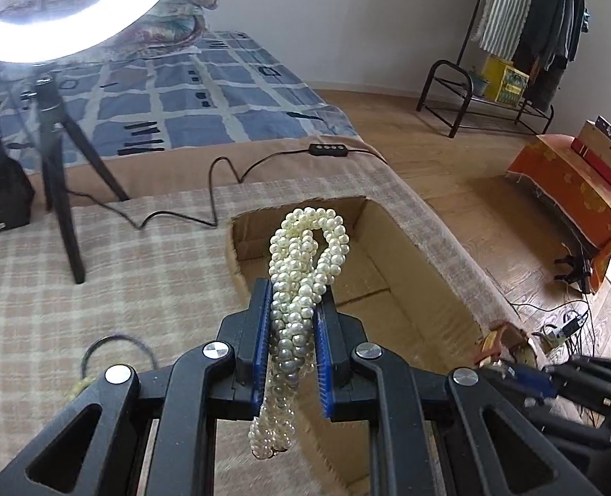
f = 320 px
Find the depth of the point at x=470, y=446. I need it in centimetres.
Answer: Approximately 4.9 centimetres
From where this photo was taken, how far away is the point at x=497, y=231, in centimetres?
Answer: Approximately 108.4 centimetres
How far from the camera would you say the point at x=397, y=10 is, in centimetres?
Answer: Approximately 141.3 centimetres
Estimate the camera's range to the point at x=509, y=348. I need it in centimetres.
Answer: Approximately 19.6 centimetres
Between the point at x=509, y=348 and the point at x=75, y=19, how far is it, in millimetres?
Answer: Approximately 412 millimetres
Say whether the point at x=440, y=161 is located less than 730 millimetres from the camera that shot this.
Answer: Nope
